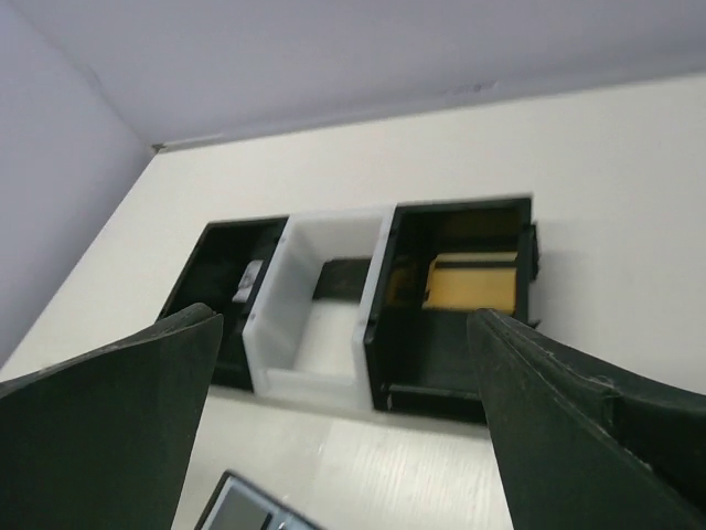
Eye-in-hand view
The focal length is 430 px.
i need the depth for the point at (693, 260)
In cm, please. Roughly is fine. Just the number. 35
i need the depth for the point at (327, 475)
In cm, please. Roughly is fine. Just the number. 37
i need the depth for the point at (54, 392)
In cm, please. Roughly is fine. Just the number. 7
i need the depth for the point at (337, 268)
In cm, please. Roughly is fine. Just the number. 49
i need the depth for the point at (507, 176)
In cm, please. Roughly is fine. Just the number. 48
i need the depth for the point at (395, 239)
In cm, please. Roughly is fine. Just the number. 39
